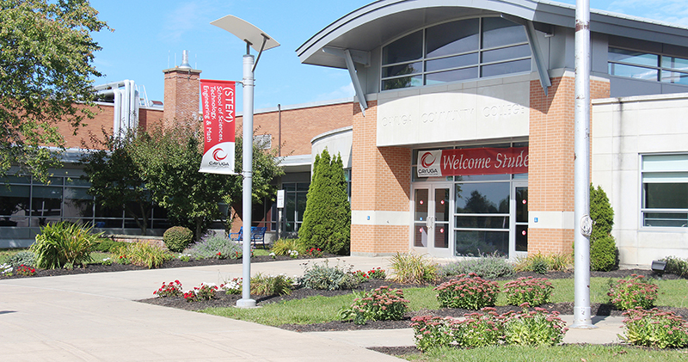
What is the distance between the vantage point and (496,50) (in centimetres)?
1870

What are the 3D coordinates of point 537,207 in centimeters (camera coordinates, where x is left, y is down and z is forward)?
(-556, 77, 1770)

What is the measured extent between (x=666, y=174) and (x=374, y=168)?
9.18 m

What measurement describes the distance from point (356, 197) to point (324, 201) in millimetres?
1572

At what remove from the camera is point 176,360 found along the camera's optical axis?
6.38 metres

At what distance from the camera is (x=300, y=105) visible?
36.9 m

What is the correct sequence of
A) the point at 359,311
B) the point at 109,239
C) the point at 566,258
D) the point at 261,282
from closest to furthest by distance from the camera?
the point at 359,311, the point at 261,282, the point at 566,258, the point at 109,239

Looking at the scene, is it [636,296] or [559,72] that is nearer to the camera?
[636,296]

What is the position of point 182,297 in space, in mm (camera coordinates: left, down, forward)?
(3032, 2199, 11562)

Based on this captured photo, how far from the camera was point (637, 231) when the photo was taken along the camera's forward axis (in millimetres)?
16703

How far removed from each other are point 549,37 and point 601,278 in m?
6.97

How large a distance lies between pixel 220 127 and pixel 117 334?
426 cm

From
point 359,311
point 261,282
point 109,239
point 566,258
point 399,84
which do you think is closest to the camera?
point 359,311

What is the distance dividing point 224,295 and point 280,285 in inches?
43.6

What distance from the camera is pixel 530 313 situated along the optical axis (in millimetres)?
7727

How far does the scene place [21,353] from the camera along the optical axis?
6.62 m

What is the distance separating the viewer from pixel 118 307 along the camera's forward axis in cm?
1049

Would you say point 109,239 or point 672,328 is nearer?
point 672,328

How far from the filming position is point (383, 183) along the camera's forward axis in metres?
21.9

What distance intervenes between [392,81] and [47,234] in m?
11.9

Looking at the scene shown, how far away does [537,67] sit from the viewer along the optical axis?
17109 millimetres

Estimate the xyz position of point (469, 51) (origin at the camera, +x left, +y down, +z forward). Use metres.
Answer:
(-3.94, -4.09, 19.34)

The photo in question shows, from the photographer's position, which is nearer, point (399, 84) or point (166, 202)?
point (399, 84)
